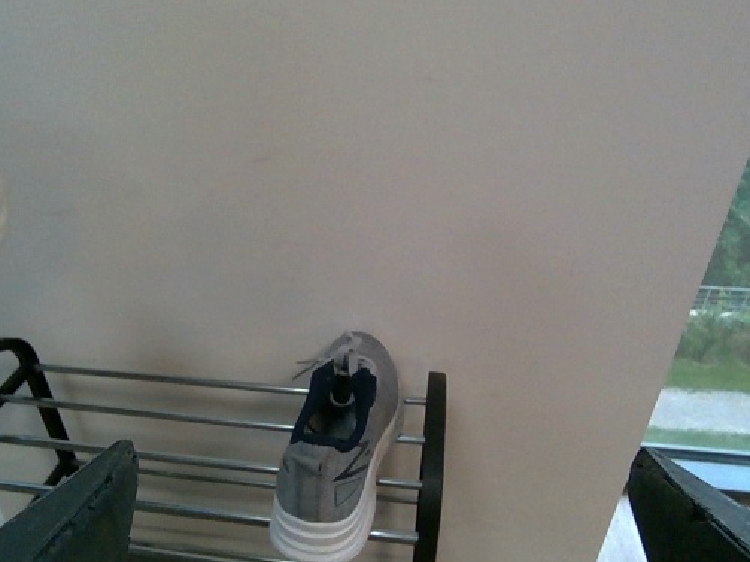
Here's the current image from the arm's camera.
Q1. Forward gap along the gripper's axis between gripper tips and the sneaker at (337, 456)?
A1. 25.7 centimetres

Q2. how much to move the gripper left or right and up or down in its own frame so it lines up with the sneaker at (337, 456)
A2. left 0.8 centimetres and down 23.1 centimetres

